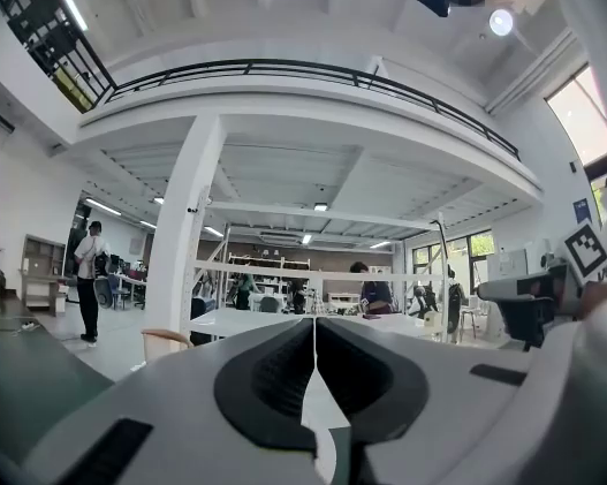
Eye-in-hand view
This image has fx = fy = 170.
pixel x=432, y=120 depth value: 126 cm.
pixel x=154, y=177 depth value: 263 cm.
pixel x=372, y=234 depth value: 175 cm.
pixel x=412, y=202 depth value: 308 cm.
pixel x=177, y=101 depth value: 119 cm.
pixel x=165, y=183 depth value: 286 cm.
